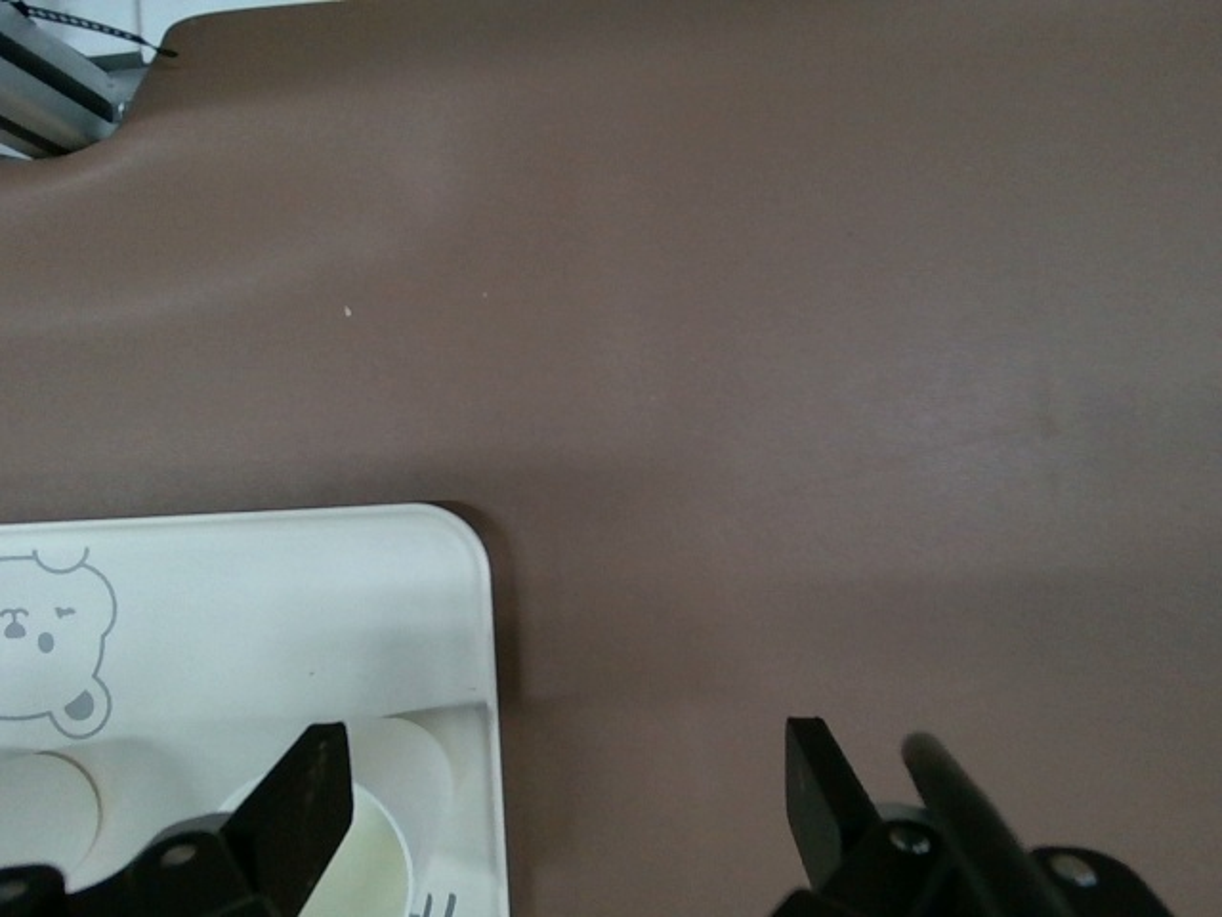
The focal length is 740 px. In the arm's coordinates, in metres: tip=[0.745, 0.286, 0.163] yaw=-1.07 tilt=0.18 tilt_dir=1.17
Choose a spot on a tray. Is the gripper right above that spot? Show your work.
Tray: at (287, 575)
Where the gripper would land: (629, 604)
Error right in the image ≈ -0.157 m
Error up in the image ≈ 0.013 m
Image right, in the arm's axes = (cos(yaw), sin(yaw)) = (cos(-1.07), sin(-1.07)) = (0.480, -0.877)
Image up, in the arm's axes = (-sin(yaw), cos(yaw)) = (0.877, 0.480)
Move = error right × image right + error up × image up = -0.157 × (0.480, -0.877) + 0.013 × (0.877, 0.480) = (-0.064, 0.144) m
New position = tip + move = (0.745, 0.286) + (-0.064, 0.144) = (0.681, 0.430) m
Length of the move = √((-0.064)² + 0.144²) = 0.158 m
Lined up (within 0.02 m)? 0.158 ≥ 0.02, so no
